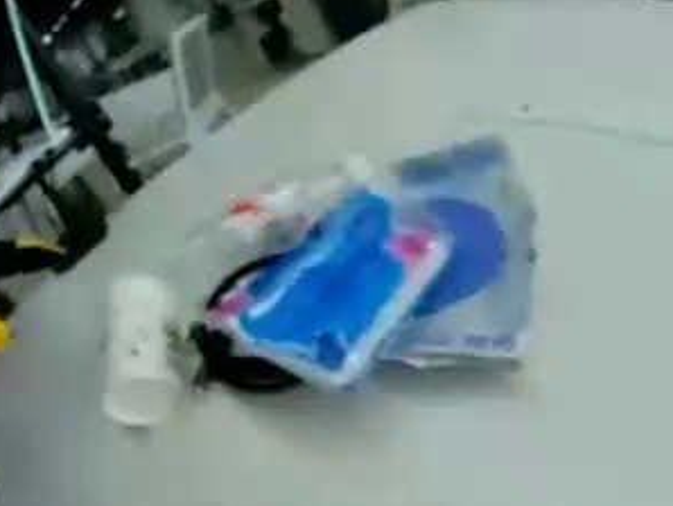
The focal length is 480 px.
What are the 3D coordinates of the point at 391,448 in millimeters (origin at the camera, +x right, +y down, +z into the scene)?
(27, 93, 215)

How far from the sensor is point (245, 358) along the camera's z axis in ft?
0.936

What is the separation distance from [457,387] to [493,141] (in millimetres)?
201

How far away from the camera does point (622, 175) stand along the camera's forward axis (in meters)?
0.309

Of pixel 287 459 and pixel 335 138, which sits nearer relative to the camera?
pixel 287 459

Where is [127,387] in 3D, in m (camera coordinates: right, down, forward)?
(-0.125, 0.077, 0.259)

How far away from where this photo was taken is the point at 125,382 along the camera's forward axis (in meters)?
0.256

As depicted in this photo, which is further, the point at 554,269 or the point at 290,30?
the point at 290,30

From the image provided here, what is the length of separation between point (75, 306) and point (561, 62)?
0.634m

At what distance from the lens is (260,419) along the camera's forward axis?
0.258 meters

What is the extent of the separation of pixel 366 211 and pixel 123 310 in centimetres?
16.6

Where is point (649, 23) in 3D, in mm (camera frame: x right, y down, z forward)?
(467, -375, 553)

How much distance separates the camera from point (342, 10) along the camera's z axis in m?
3.198

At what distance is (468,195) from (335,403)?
177 mm

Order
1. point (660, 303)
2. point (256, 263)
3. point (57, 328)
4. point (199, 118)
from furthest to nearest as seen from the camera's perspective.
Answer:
point (199, 118), point (57, 328), point (256, 263), point (660, 303)

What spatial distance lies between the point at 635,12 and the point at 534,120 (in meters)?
0.470

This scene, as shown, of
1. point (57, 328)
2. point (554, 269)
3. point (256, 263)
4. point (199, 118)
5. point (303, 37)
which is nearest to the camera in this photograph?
point (554, 269)

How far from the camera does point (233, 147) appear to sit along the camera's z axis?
0.646 meters

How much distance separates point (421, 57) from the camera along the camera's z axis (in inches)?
26.51

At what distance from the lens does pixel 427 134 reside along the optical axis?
458mm

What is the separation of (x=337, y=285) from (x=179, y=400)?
0.134 m

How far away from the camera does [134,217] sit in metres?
0.604

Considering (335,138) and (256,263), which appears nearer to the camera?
(256,263)
